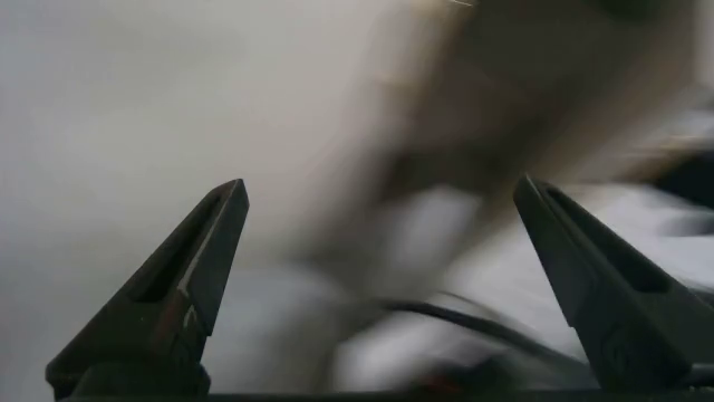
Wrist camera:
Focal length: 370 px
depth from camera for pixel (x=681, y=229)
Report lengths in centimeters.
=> 60.0
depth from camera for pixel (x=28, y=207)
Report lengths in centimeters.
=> 28.2
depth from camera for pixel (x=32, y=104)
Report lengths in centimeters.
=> 22.7
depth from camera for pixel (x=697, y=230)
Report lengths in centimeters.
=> 58.8
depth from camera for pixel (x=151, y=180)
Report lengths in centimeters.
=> 33.6
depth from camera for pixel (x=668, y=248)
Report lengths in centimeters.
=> 61.6
